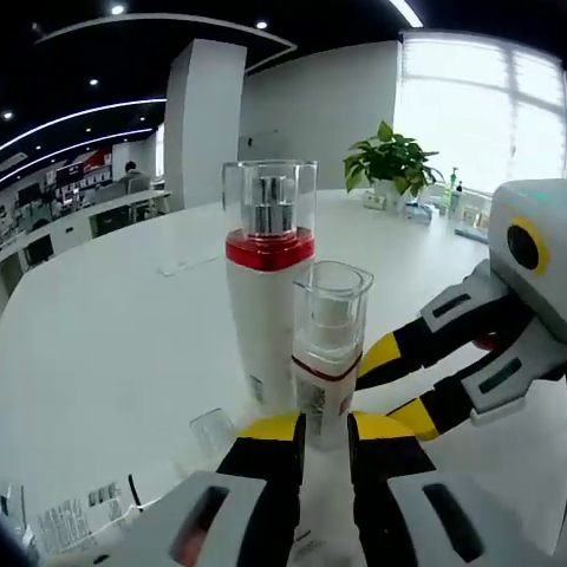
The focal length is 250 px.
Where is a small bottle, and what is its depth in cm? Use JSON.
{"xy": [319, 306], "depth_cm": 9.6}
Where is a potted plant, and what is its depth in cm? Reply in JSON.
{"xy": [390, 160], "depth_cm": 84.0}
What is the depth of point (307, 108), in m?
2.156
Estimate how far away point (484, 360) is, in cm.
11.0
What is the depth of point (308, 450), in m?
0.147
